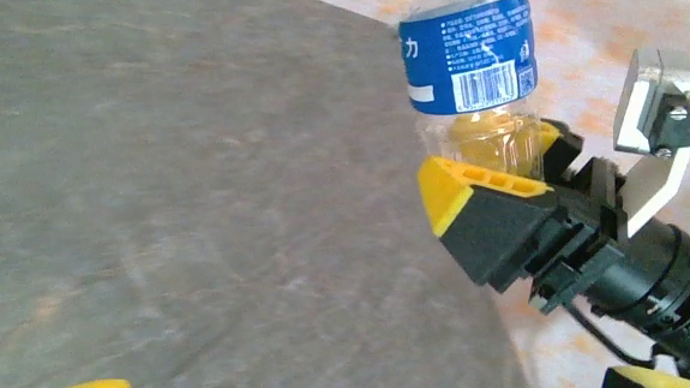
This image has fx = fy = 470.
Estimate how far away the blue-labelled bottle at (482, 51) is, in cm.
22.6
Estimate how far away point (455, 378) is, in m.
0.571
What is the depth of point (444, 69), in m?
0.221
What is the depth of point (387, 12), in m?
0.744
